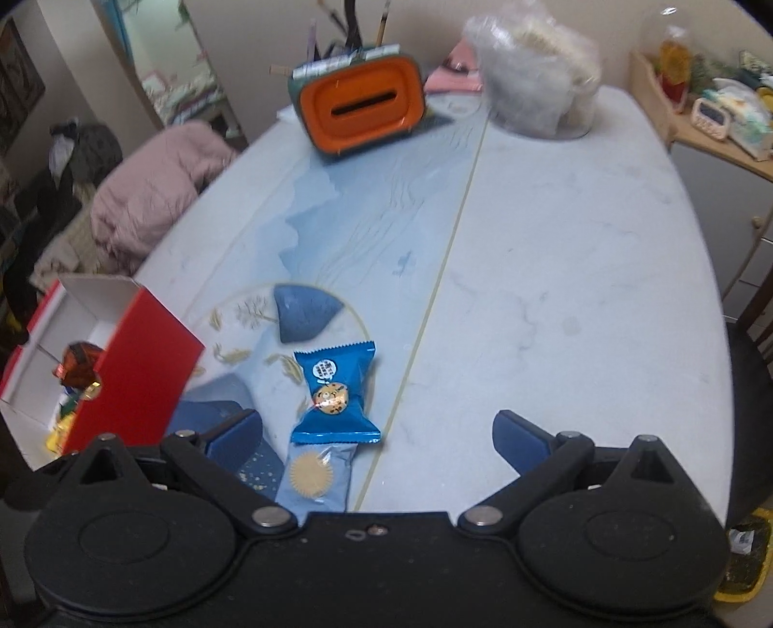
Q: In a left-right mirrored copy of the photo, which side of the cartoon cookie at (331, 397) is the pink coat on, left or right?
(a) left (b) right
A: b
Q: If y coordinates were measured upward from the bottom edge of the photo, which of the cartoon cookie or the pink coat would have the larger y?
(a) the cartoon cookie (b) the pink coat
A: b
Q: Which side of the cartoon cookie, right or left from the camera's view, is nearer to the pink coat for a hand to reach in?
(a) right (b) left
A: b
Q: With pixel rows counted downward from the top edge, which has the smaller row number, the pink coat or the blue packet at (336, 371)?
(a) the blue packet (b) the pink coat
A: b
